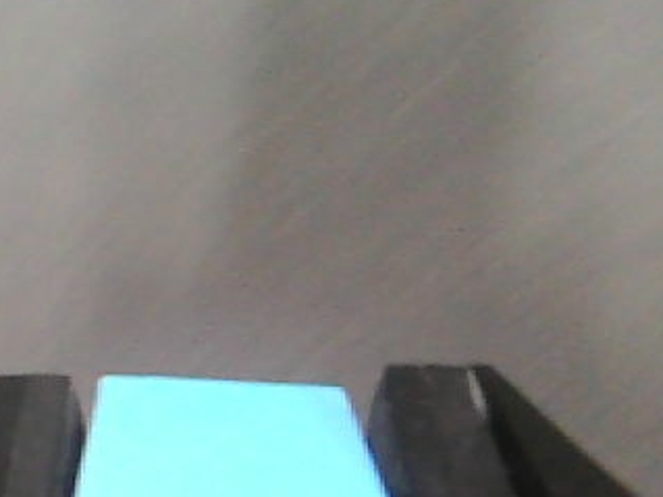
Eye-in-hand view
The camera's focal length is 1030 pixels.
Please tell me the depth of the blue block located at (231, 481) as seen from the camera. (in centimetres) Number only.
9.4
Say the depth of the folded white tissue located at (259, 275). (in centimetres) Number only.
Not found.
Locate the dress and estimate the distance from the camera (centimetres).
Not in frame.
